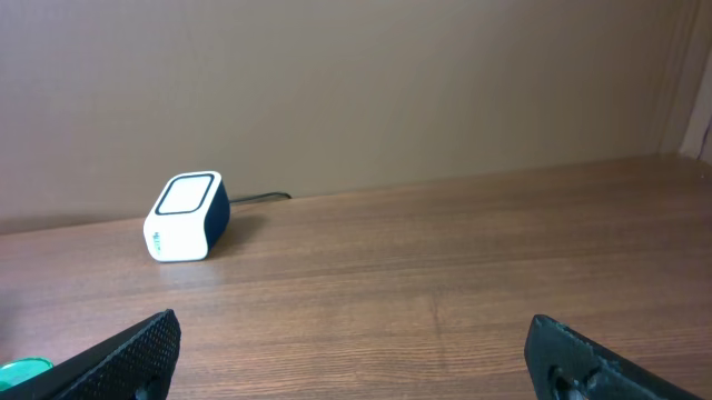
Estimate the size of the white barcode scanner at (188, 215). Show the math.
True span ≈ 11.3 cm
Edge pixels: (146, 218), (229, 214)
Apparent span = √((229 - 146)² + (218 - 214)²) = 83 px
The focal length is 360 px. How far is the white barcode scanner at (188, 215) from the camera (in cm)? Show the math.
Distance from the camera = focal length × true span / apparent span = 360 × 11.3 / 83 = 49.0 cm
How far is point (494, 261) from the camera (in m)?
0.407
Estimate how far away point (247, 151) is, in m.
0.614
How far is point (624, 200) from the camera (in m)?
0.494
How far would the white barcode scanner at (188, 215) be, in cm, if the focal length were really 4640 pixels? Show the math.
Distance from the camera = focal length × true span / apparent span = 4640 × 11.3 / 83 = 631.7 cm
